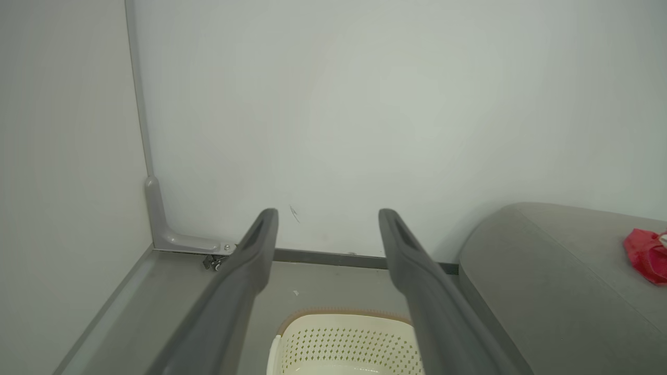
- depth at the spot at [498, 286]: 570 mm
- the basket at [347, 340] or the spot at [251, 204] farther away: the spot at [251, 204]
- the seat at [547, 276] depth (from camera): 472 mm
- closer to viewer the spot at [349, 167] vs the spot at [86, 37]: the spot at [86, 37]
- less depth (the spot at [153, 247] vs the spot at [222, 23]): the spot at [222, 23]
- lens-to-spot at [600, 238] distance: 471 mm
